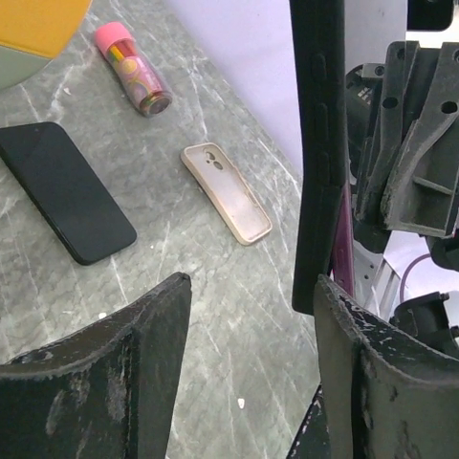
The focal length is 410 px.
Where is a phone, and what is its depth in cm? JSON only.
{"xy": [37, 150], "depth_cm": 38.4}
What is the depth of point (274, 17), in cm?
72.2
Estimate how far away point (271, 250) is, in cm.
57.5
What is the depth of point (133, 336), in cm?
8.8
